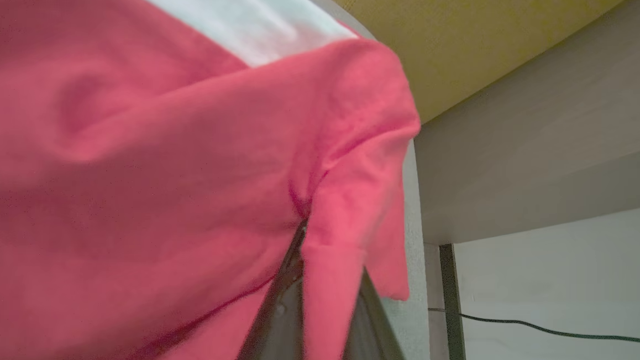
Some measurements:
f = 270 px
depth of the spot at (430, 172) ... 21.6 in
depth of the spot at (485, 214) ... 19.9 in
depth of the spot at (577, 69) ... 14.6 in
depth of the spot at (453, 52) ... 15.8 in
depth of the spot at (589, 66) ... 14.2 in
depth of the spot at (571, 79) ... 14.8 in
